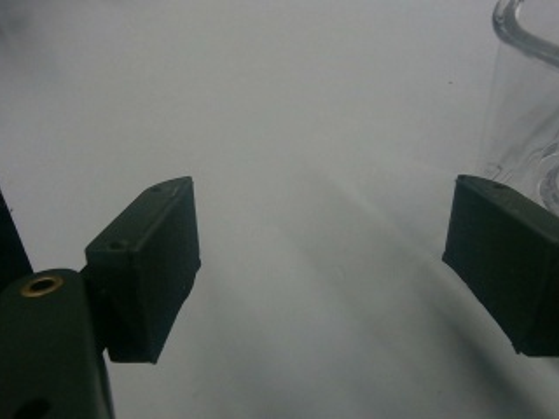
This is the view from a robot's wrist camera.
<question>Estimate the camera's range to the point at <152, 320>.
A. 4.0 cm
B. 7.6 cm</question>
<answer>B</answer>
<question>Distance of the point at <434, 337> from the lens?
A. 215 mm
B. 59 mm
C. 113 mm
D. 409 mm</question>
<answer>C</answer>
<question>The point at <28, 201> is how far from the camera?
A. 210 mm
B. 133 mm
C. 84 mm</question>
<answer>A</answer>
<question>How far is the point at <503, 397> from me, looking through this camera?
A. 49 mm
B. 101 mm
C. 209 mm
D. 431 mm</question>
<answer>B</answer>
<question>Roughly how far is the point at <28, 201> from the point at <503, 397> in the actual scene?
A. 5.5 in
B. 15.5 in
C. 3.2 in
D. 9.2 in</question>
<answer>D</answer>
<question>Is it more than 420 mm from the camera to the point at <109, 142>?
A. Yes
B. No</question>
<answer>B</answer>
